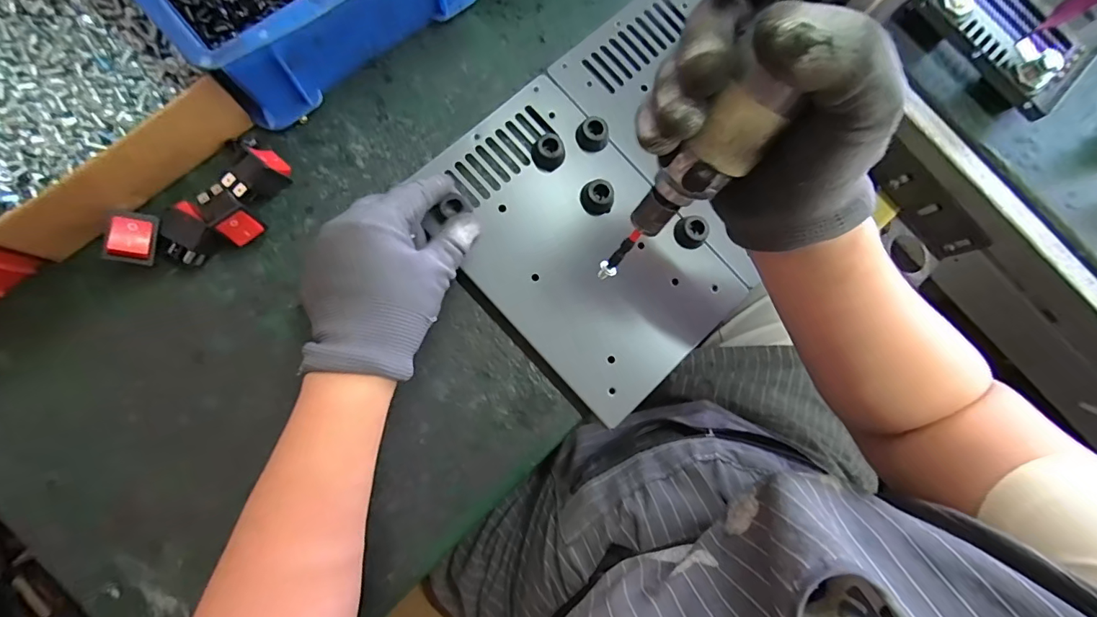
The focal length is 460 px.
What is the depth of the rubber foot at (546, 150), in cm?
33.9
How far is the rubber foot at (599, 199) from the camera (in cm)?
33.7
